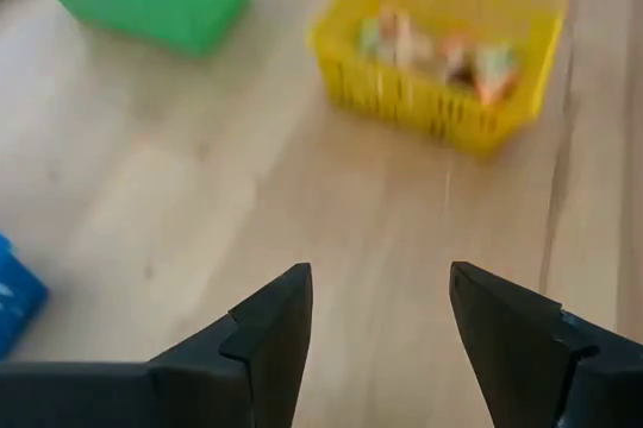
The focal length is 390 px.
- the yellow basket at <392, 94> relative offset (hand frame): 21 mm to the right, 45 mm up and 172 mm forward
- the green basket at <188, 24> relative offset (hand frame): 125 mm to the left, 93 mm up and 216 mm forward
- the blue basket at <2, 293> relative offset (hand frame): 176 mm to the left, 42 mm down and 65 mm forward
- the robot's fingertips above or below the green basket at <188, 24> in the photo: below
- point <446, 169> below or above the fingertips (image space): above
